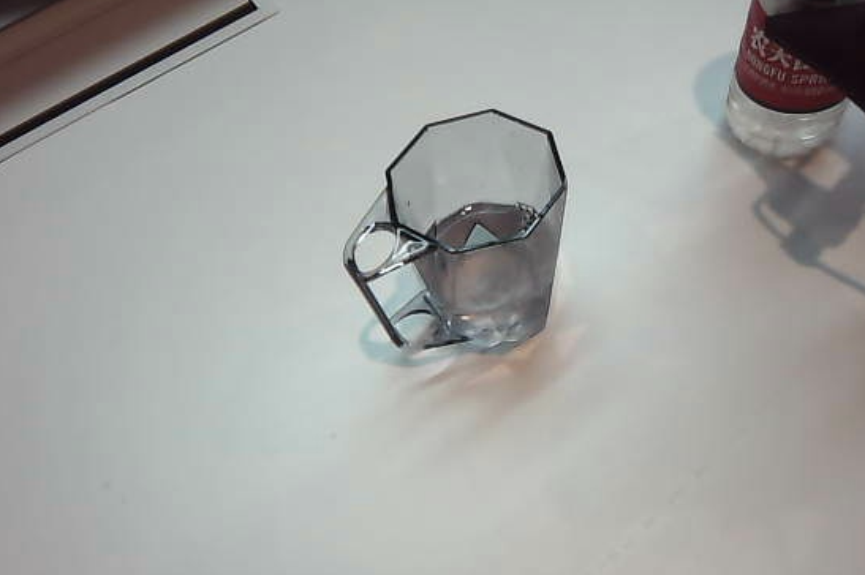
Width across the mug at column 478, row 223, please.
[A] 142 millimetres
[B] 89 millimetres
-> [B]
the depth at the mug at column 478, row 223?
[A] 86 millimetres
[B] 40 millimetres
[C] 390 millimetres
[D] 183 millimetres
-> [C]
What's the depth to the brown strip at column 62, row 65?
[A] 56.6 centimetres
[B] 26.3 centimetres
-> [A]
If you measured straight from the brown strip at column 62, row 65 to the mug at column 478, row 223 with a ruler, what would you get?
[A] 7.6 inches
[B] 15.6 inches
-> [B]
